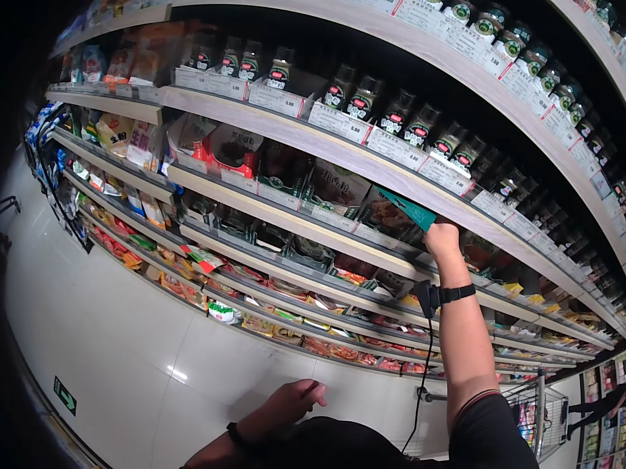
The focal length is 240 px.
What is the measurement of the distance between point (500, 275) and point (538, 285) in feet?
0.742

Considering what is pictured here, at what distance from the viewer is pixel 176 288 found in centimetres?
119.7

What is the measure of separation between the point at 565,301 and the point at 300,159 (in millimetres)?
1090

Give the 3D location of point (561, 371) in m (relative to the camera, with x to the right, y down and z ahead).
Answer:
(2.609, 1.550, 1.174)

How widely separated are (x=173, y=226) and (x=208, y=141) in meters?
0.481

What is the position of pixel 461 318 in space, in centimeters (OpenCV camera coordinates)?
(24.8, 14.6, 33.6)

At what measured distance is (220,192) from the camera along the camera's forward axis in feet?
1.656

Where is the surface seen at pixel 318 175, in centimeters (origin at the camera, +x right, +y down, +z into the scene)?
(0.9, -12.0, 47.9)

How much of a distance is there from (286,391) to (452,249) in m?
0.390

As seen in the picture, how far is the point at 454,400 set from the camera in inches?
10.36

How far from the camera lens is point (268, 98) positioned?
33.6 centimetres

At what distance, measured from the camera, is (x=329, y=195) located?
1.605 ft

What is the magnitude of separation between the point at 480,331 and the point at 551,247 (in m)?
0.292

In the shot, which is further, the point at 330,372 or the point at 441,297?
the point at 330,372

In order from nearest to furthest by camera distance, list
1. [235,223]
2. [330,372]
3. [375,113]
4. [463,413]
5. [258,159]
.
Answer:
1. [463,413]
2. [375,113]
3. [258,159]
4. [235,223]
5. [330,372]

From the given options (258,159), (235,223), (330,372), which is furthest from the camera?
(330,372)

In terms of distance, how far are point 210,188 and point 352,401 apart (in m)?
1.419

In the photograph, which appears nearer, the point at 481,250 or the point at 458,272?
the point at 458,272

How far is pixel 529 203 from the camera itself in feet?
1.230

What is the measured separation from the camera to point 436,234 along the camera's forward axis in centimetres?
38.4

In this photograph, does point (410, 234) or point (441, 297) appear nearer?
point (441, 297)

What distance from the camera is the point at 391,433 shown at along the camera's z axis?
114.4 cm

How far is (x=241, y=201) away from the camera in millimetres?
500
